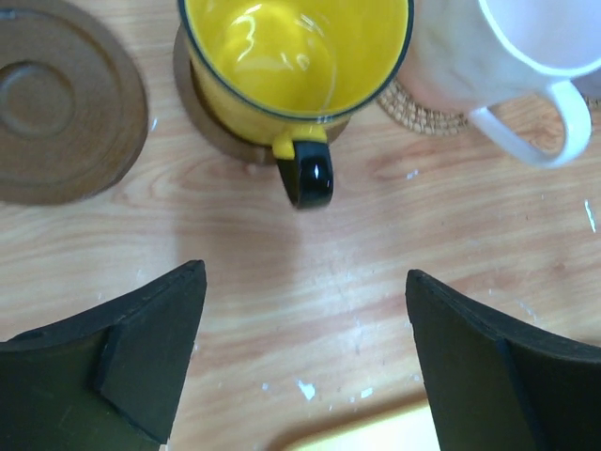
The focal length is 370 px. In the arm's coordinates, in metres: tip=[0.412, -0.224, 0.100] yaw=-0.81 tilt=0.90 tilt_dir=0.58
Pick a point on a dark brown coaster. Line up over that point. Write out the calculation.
Dark brown coaster: pixel (73, 110)
Spot straight below the gripper: (277, 258)
Error right in the picture ≈ -0.114 m
Error up in the picture ≈ 0.080 m
Picture right, in the arm's axes = (cos(yaw), sin(yaw)) = (cos(-0.81), sin(-0.81)) = (0.689, -0.724)
Picture up, in the arm's axes = (-sin(yaw), cos(yaw)) = (0.724, 0.689)
Move = error right × picture right + error up × picture up = -0.114 × (0.689, -0.724) + 0.080 × (0.724, 0.689) = (-0.021, 0.138) m
Target = tip + move = (0.412, -0.224) + (-0.021, 0.138) = (0.391, -0.086) m
Distance to move = √((-0.021)² + 0.138²) = 0.140 m
Lined up already (within 0.02 m)? 0.140 ≥ 0.02, so no
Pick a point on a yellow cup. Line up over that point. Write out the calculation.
Yellow cup: pixel (286, 68)
Spot straight below the gripper: (277, 258)
Error right in the picture ≈ 0.001 m
Error up in the picture ≈ 0.115 m
Picture right, in the arm's axes = (cos(yaw), sin(yaw)) = (cos(-0.81), sin(-0.81)) = (0.689, -0.724)
Picture up, in the arm's axes = (-sin(yaw), cos(yaw)) = (0.724, 0.689)
Move = error right × picture right + error up × picture up = 0.001 × (0.689, -0.724) + 0.115 × (0.724, 0.689) = (0.084, 0.079) m
Target = tip + move = (0.412, -0.224) + (0.084, 0.079) = (0.496, -0.145) m
Distance to move = √(0.084² + 0.079²) = 0.115 m
Lined up already (within 0.02 m)? 0.115 ≥ 0.02, so no
